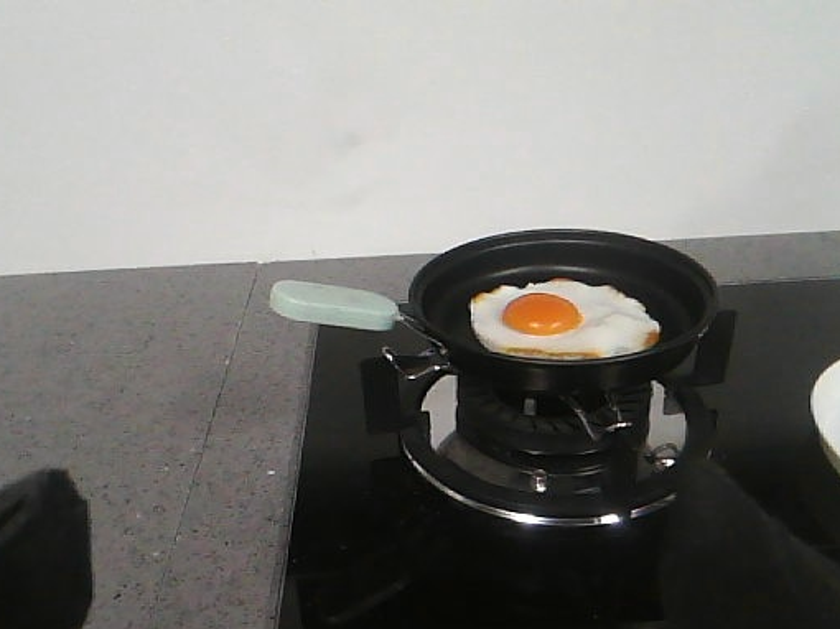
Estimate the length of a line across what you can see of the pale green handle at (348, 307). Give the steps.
Real span ≈ 6.3 cm
Endpoints: (271, 297), (397, 314)
Apparent span = √((397 − 271)² + (314 − 297)²) = 127 px
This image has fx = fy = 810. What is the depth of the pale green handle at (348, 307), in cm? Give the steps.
Distance = focal length × real span ÷ apparent span = 810 × 6.3 ÷ 127 = 40.2 cm
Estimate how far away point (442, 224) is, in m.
0.704
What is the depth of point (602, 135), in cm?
66.7
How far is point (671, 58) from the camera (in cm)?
63.5
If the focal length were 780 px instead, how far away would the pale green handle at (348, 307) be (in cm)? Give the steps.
Distance = focal length × real span ÷ apparent span = 780 × 6.3 ÷ 127 = 38.7 cm
